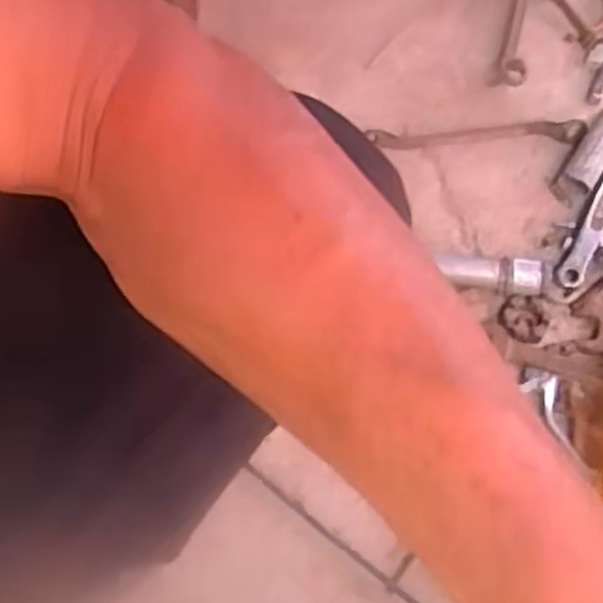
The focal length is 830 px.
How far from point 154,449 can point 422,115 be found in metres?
0.597

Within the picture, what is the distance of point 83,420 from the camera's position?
400mm

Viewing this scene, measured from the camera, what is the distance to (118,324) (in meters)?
0.391

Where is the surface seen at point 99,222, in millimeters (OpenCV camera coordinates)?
(-67, -26, 272)

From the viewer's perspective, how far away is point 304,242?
23.5 cm

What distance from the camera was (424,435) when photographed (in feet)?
0.716

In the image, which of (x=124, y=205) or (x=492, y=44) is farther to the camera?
(x=492, y=44)

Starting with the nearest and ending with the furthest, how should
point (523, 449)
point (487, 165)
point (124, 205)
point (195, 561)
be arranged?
point (523, 449)
point (124, 205)
point (195, 561)
point (487, 165)

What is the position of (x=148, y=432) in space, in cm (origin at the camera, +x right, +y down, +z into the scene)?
(-7.3, 6.2, 39.6)

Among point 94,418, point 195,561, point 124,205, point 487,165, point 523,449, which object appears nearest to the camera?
point 523,449

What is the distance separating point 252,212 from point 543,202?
0.647 m

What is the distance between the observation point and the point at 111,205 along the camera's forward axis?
0.262m

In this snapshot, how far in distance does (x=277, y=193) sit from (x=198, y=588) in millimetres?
479

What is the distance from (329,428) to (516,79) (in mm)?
716

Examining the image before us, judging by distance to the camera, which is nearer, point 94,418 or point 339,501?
point 94,418

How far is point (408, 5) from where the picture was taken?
37.90 inches

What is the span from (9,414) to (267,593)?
12.55 inches

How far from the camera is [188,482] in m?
0.397

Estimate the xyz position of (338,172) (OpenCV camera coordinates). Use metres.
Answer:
(0.011, -0.039, 0.247)

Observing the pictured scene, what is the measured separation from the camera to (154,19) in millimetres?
260

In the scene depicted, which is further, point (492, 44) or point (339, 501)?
point (492, 44)

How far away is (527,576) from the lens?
0.667ft

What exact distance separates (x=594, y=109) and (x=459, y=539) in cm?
74.1
